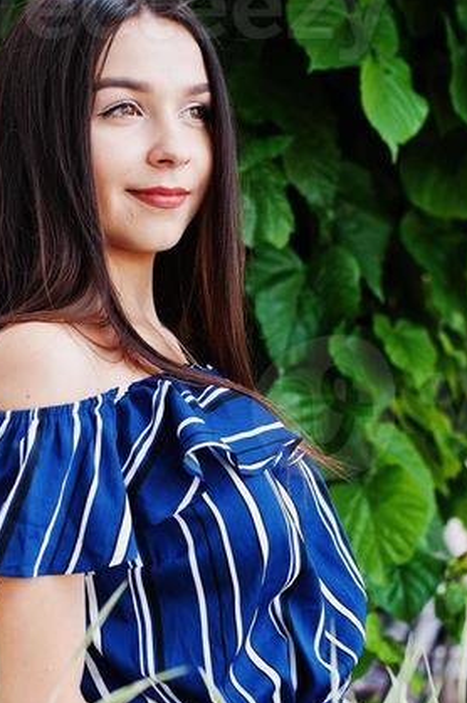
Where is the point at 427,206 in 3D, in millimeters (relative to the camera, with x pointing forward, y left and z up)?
(1828, -249, 186)

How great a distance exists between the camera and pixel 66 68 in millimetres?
1232

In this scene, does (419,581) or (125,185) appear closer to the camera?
(125,185)

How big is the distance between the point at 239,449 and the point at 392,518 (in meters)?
0.61

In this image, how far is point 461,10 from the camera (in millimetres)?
1819

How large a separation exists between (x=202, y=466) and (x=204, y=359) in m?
0.34

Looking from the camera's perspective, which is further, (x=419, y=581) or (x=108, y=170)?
(x=419, y=581)

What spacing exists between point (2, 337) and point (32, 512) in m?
0.16

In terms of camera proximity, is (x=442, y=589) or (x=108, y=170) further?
(x=442, y=589)

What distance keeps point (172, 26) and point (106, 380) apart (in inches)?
14.0

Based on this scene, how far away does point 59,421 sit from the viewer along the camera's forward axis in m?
1.09

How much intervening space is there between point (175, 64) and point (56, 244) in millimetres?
202

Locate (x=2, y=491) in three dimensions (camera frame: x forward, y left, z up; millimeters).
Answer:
(1033, 172, -105)

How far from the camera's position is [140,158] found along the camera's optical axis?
1258mm

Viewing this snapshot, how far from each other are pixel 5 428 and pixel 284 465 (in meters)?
0.28

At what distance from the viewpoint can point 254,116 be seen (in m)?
1.77

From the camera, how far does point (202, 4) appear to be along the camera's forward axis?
1.78 metres

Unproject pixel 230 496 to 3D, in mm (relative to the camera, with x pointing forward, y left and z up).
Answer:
(1141, 2, -119)

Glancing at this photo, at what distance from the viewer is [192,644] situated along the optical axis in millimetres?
1129

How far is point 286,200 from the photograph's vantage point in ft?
5.73

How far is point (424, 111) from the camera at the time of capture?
1.73 metres
